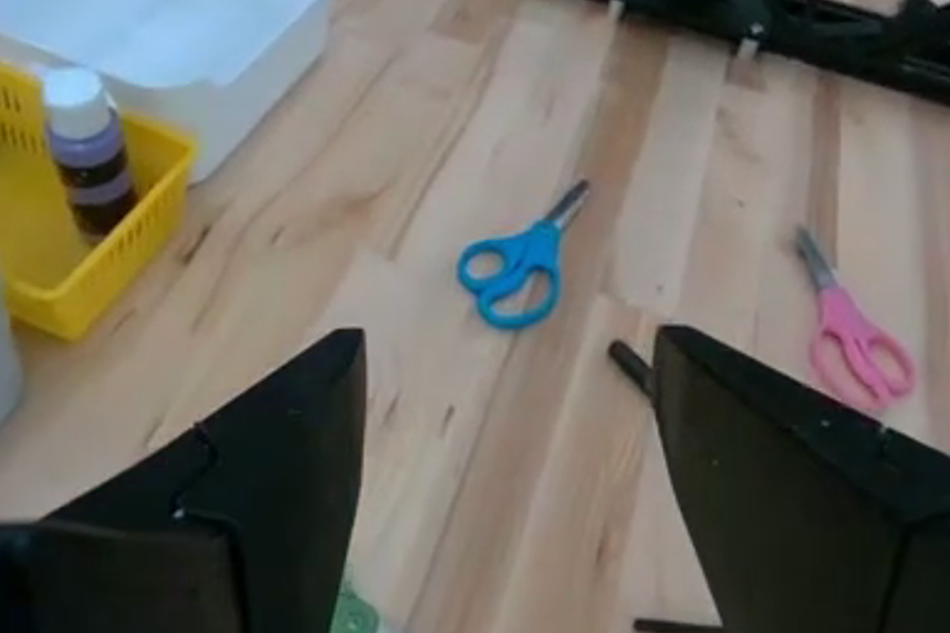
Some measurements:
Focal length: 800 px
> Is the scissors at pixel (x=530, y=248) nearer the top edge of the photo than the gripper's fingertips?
Yes.
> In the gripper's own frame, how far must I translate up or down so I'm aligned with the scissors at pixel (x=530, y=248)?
0.110 meters down.
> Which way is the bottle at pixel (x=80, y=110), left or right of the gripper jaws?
Left.
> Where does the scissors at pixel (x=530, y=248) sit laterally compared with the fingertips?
0.034 meters right.
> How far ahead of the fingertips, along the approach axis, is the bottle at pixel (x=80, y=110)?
About 0.255 meters.
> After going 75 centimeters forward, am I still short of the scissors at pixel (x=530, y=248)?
No.
